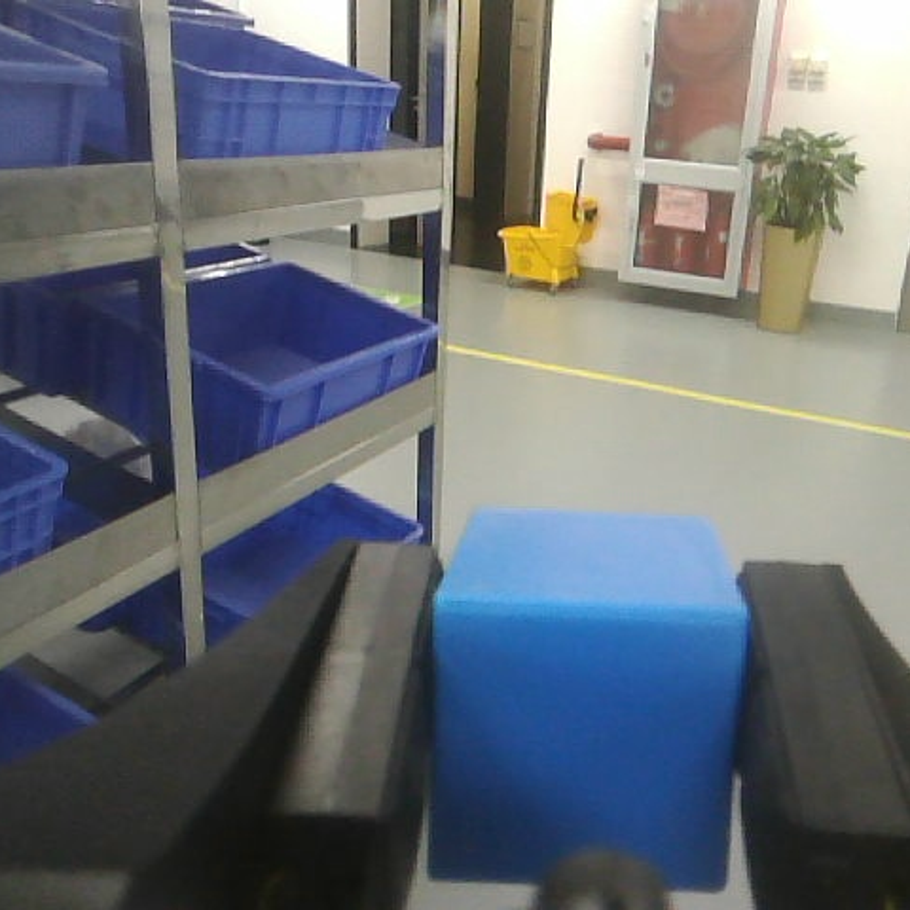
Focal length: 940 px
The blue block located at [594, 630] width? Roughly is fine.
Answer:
Maybe 3 centimeters.
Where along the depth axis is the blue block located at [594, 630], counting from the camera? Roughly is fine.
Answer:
10 centimeters or so.
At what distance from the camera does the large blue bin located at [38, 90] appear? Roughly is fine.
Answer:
Close to 92 centimeters.
